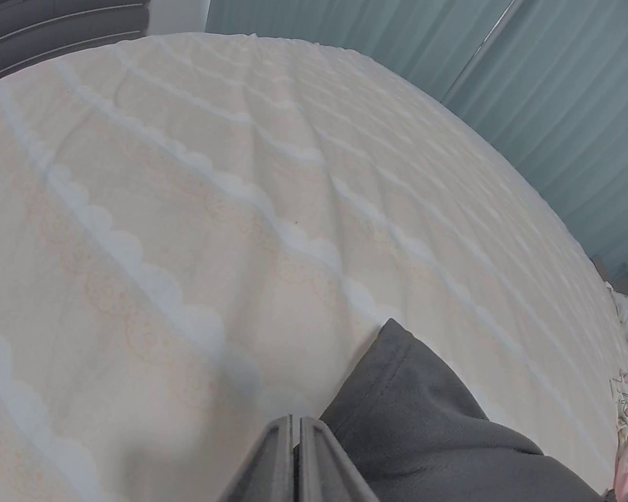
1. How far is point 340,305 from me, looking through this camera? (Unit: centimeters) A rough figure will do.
Maybe 13 centimeters.
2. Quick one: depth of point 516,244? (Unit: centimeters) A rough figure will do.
Point 516,244 sits about 32 centimeters away.
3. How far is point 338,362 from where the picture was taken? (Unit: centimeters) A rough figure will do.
11 centimeters or so.
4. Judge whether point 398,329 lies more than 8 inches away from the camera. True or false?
false
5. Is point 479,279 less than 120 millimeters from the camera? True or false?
false
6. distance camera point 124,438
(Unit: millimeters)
The camera is 60 millimeters from point 124,438.
